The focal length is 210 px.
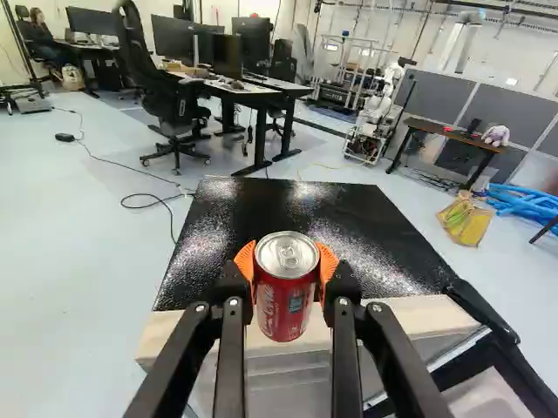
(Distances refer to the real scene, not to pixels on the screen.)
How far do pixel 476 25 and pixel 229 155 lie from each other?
2821mm

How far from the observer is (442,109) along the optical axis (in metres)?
2.616

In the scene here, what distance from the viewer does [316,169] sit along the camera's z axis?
2532 mm

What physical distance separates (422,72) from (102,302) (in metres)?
3.742

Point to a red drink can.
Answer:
[285,305]

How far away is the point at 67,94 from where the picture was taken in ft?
11.416

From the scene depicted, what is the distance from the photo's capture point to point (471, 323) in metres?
0.285

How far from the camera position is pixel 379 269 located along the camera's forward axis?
33.9 cm

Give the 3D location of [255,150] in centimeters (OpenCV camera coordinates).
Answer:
(-33.4, -72.8, 218.2)

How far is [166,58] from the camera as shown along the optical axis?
2.058 meters

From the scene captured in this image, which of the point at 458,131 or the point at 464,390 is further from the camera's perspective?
the point at 458,131

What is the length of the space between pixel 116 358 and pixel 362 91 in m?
5.902

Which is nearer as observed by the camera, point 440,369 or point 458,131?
point 440,369

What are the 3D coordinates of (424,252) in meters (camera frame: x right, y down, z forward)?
(0.253, 0.062, 0.385)

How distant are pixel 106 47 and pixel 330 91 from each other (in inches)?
169.52

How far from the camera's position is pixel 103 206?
1466mm

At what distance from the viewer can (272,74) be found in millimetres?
2314

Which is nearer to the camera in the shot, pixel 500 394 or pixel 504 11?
pixel 500 394
